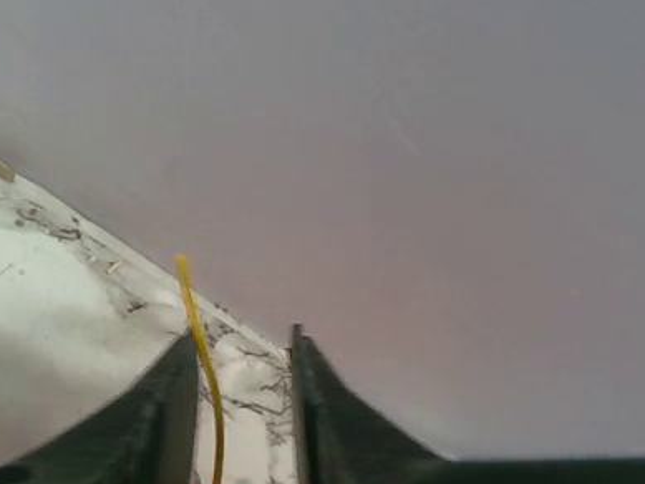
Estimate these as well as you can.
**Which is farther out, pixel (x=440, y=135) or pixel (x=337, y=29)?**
pixel (x=440, y=135)

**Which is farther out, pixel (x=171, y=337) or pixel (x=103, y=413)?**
pixel (x=171, y=337)

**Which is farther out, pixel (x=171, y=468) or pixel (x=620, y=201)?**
pixel (x=620, y=201)

